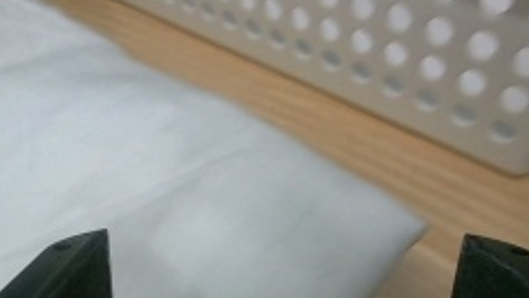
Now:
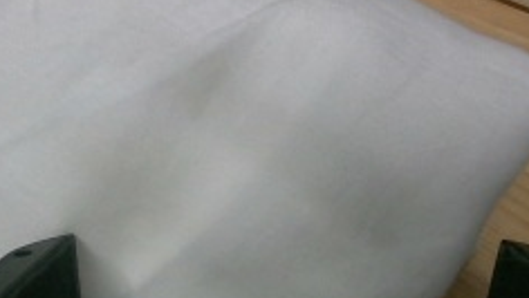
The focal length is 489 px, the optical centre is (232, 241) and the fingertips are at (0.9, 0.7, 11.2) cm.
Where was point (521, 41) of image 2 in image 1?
[420, 165]
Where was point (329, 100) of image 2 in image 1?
[250, 232]
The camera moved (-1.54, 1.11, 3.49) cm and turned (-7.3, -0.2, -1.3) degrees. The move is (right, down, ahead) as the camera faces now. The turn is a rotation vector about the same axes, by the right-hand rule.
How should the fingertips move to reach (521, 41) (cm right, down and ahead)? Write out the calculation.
In image 1: (420, 165)
Lens distortion: small
Corrected for the turn = (420, 165) rotated by (7.3, 0.2, 1.3) degrees = (430, 104)
Parallax in x = 430 - 521 = -91 px
Pixels from centre = 430 - 232 = 198 px
Depth = (focal length * move right - pixels from centre * move ahead) / parallax = (489 * (-1.54) - 198 * 3.49) / (-91) = (-753.06 - 691.02) / (-91) = -1444.08 / (-91) = 15.9 cm
Right of the camera = (x - centre x) * depth / focal length = (521 - 232) * 15.9 / 489 = 9.4 cm
Down from the camera = (y - centre y) * depth / focal length = (41 - 241) * 15.9 / 489 = -6.5 cm
From the fingertips = (right, down, depth) - fingertips = (9.4, -6.5, 15.9) - (0.9, 0.7, 11.2) = (8.5, -7.2, 4.7) cm
Between the fingers? no
